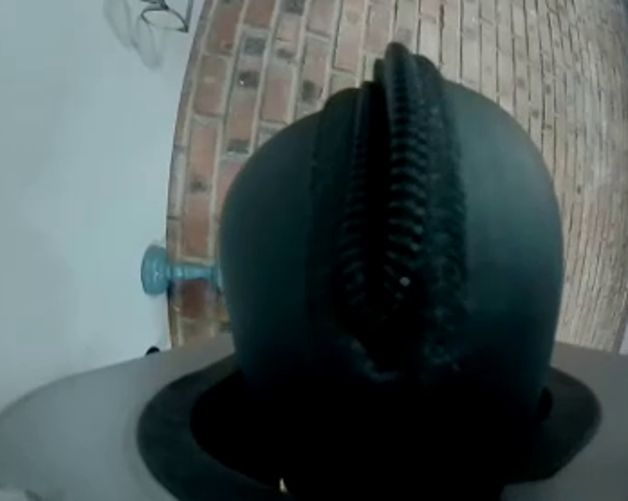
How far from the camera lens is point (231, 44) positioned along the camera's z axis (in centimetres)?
39.3

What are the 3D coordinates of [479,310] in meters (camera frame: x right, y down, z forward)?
(0.043, 0.018, 0.066)

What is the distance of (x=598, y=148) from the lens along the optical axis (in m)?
0.56

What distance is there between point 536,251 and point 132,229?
1.336 feet

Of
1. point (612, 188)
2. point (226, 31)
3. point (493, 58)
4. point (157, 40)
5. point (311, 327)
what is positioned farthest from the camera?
point (612, 188)

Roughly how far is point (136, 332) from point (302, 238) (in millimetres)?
392

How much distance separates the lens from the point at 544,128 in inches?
20.15

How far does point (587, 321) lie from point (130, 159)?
134.8 centimetres

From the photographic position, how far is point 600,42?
46.4 centimetres

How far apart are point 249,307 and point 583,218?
1.00m

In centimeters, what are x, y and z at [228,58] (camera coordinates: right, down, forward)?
(-16.4, -32.3, 40.0)

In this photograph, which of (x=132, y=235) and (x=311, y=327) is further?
(x=132, y=235)

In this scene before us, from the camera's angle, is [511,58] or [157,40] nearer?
[157,40]

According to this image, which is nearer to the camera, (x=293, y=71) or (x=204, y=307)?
(x=293, y=71)

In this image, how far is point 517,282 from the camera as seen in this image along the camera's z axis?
0.07 metres

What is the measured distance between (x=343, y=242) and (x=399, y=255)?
0.01 m

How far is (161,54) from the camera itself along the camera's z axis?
0.973 feet

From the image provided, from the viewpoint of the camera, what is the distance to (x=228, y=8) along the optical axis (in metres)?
0.37

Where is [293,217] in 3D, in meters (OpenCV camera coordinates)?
(-0.006, -0.010, 0.080)

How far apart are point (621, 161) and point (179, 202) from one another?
139.8cm

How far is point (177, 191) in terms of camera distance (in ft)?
1.47

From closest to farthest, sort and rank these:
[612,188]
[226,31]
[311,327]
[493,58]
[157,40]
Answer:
[311,327], [157,40], [226,31], [493,58], [612,188]

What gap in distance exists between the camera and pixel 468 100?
71 mm
